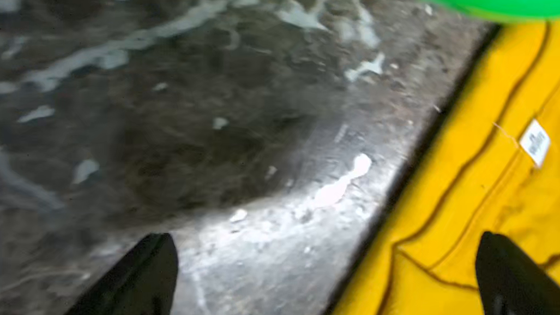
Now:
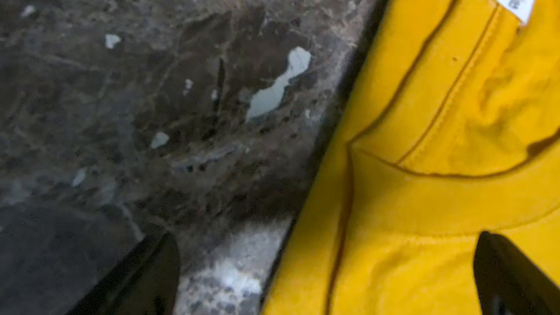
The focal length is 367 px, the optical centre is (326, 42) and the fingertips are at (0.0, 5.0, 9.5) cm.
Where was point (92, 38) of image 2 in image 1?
[205, 118]
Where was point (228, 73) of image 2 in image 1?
[304, 167]
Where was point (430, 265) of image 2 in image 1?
out of view
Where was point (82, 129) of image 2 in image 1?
[178, 196]
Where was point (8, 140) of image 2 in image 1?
[115, 195]
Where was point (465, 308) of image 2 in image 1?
out of view
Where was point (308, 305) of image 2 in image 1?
out of view
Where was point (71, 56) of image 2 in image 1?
[184, 131]
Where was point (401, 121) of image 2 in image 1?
[437, 233]
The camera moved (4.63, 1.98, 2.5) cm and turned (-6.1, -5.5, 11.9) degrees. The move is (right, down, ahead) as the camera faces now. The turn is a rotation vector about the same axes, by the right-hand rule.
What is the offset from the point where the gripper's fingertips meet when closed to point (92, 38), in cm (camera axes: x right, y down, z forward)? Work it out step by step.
In image 1: (205, 118)
Lens distortion: small
With the camera's turn undone = (205, 118) rotated by (6.1, 5.5, -11.9) degrees = (258, 96)
Parallax in x = 258 - 92 = 166 px
Pixels from centre = 258 - 326 = -68 px
Depth = (focal length * move right - pixels from centre * move ahead) / parallax = (367 * 4.63 - (-68) * 2.5) / 166 = (1699.21 - (-170)) / 166 = 1869.21 / 166 = 11.3 cm
Right of the camera = (x - centre x) * depth / focal length = (92 - 326) * 11.3 / 367 = -7.2 cm
Down from the camera = (y - centre y) * depth / focal length = (38 - 42) * 11.3 / 367 = -0.1 cm
From the fingertips = (right, down, depth) - fingertips = (-7.2, -0.1, 11.3) - (0.0, 5.0, 9.5) = (-7.2, -5.1, 1.8) cm
Between the fingers? no
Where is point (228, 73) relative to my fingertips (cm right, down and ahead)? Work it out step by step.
In image 1: (304, 167)
Lens distortion: small
With the camera's turn undone = (304, 167) rotated by (6.1, 5.5, -11.9) degrees = (361, 123)
Parallax in x = 361 - 228 = 133 px
Pixels from centre = 361 - 326 = 35 px
Depth = (focal length * move right - pixels from centre * move ahead) / parallax = (367 * 4.63 - 35 * 2.5) / 133 = (1699.21 - 87.5) / 133 = 1611.71 / 133 = 12.1 cm
Right of the camera = (x - centre x) * depth / focal length = (228 - 326) * 12.1 / 367 = -3.2 cm
Down from the camera = (y - centre y) * depth / focal length = (73 - 42) * 12.1 / 367 = 1.0 cm
From the fingertips = (right, down, depth) - fingertips = (-3.2, 1.0, 12.1) - (0.0, 5.0, 9.5) = (-3.2, -4.0, 2.6) cm
Between the fingers? no
